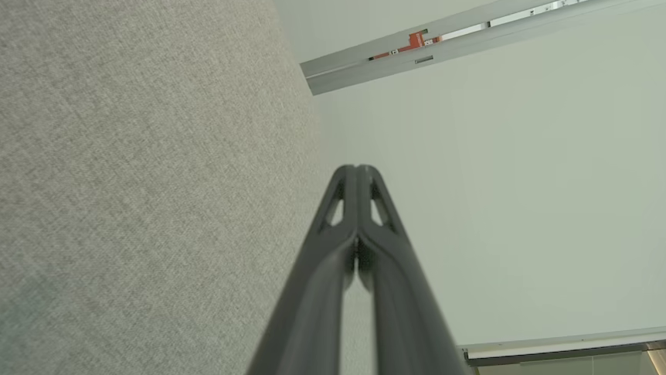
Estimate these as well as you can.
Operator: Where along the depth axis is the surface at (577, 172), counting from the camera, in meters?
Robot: 0.776 m
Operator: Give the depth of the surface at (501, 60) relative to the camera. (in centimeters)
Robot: 67.2 cm
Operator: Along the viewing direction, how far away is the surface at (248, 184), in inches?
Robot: 10.3 in
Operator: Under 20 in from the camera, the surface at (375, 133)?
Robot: No
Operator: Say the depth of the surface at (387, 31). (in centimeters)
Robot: 67.9 cm
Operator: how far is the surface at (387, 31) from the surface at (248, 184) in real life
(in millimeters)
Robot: 533 mm
